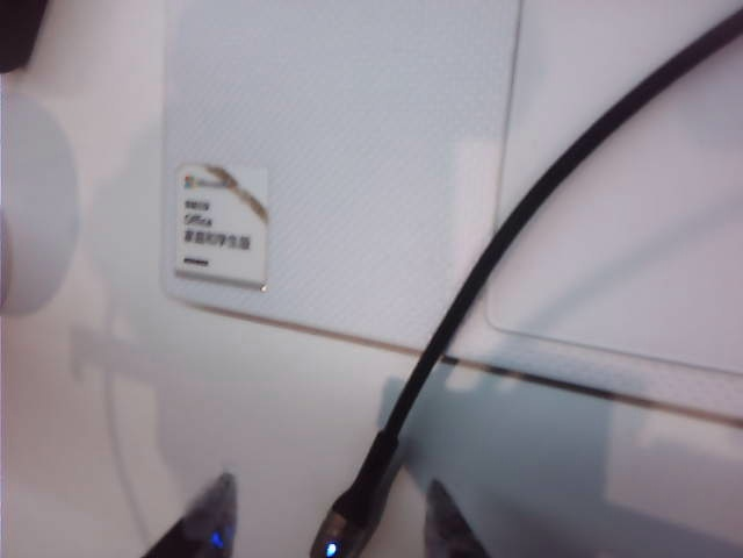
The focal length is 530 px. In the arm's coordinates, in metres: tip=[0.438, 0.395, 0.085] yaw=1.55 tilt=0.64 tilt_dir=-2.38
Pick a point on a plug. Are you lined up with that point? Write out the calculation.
Plug: at (350, 524)
Going straight down, the gripper lands at: (405, 424)
Offset right in the image ~ -0.012 m
Offset up in the image ~ -0.026 m
Image right, in the arm's axes = (cos(yaw), sin(yaw)) = (cos(1.55), sin(1.55)) = (0.021, 1.000)
Image up, in the arm's axes = (-sin(yaw), cos(yaw)) = (-1.000, 0.021)
Move = offset right * image right + offset up * image up = -0.012 * (0.021, 1.000) + (-0.026) * (-1.000, 0.021) = (0.026, -0.013) m
Target = tip + move = (0.438, 0.395) + (0.026, -0.013) = (0.464, 0.382) m
Length of the move = sqrt(0.026**2 + (-0.013)**2) = 0.029 m
Lined up (within 0.02 m)? 0.029 >= 0.02, so no
